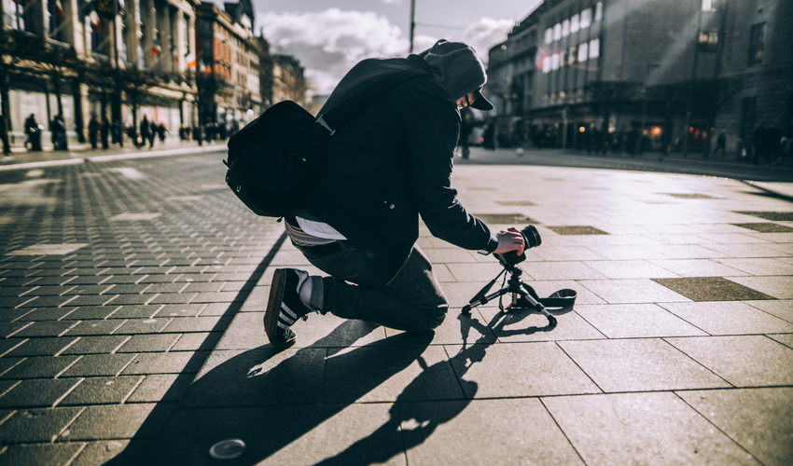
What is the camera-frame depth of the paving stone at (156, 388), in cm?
233.8
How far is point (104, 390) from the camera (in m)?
2.293
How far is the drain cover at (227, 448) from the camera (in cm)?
182.8
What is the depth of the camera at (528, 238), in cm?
285.7
